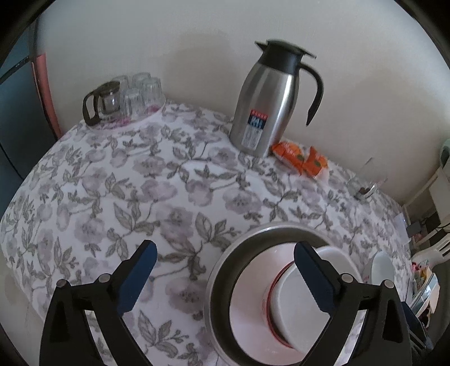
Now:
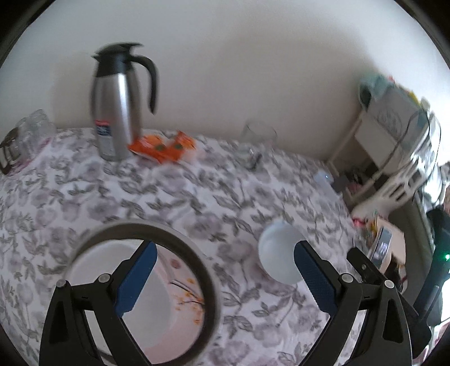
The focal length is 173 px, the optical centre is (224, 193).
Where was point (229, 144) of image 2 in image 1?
[343, 171]
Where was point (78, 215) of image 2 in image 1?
[210, 201]
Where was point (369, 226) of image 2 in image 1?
[420, 272]
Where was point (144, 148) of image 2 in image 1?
[288, 154]
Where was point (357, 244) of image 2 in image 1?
[411, 284]
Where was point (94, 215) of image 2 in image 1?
[234, 207]
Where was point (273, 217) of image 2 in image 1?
[372, 246]
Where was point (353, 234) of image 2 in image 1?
[410, 275]
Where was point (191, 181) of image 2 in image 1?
[323, 198]
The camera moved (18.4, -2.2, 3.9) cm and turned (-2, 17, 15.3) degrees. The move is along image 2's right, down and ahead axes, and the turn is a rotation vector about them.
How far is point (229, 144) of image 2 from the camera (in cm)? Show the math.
In image 1: (343, 171)
Lens distortion: too large to triangulate
Estimated depth ≈ 49.7 cm
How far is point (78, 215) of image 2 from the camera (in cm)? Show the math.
In image 1: (210, 201)
Lens distortion: too large to triangulate
Estimated depth ≈ 25.4 cm
